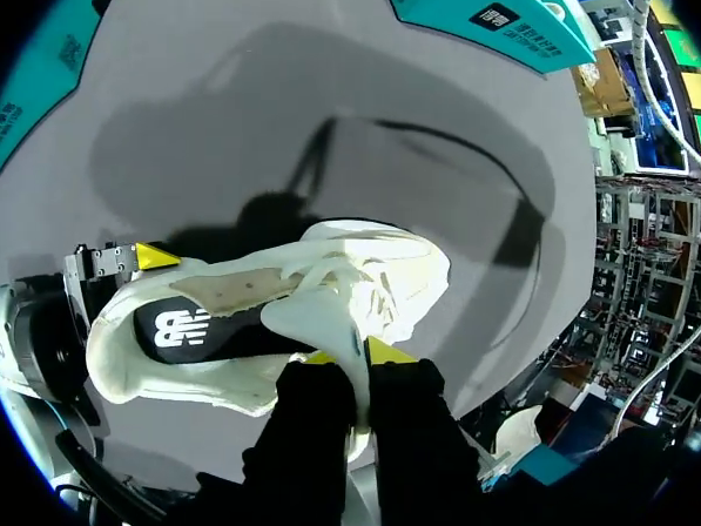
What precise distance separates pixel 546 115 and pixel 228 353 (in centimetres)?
58.6

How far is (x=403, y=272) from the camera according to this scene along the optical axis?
6.73 inches

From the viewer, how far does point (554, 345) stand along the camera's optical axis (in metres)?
1.816

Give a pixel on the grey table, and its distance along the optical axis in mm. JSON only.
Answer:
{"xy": [214, 119], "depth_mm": 165}

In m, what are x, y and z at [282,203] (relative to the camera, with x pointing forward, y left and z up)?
(0.200, 0.058, 0.049)

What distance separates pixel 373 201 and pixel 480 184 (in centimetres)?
14.6

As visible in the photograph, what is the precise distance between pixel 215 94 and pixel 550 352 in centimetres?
295.5

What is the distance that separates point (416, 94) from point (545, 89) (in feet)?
1.179

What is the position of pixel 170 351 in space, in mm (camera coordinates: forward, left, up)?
(150, 142, -72)

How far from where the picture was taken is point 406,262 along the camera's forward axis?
0.174 meters

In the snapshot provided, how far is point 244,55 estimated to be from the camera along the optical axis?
0.155 meters

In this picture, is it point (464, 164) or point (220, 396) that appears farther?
point (464, 164)

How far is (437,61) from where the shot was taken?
21.2 centimetres

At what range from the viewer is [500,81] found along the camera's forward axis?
0.245 metres

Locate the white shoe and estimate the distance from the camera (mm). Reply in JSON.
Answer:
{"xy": [384, 271], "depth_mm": 161}

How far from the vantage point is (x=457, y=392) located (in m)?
0.328

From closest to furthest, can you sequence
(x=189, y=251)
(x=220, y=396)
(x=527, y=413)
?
(x=220, y=396) → (x=189, y=251) → (x=527, y=413)

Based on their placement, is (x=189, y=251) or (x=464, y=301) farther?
(x=464, y=301)

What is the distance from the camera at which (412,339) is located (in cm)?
27.3
